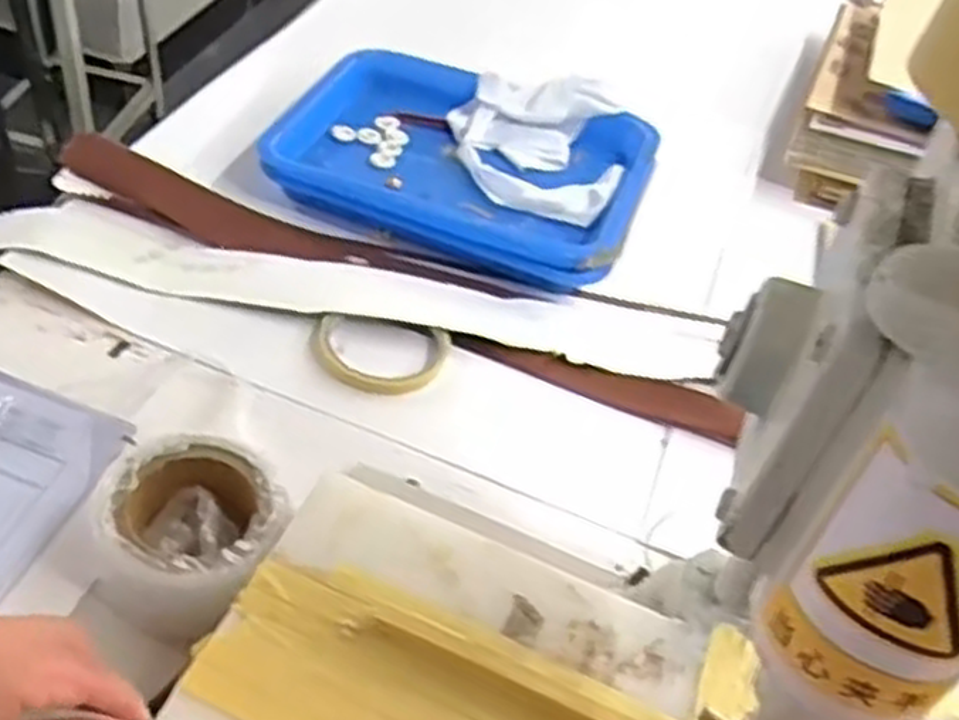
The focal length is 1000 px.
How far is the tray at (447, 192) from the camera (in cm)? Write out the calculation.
Opposite edges: (273, 123), (630, 230)
Actual span ≈ 30.3 cm
Apparent span = √((630 − 273)² + (230 − 123)²) = 373 px
Distance = focal length × actual span / apparent span = 1000 × 30.3 / 373 = 81.2 cm
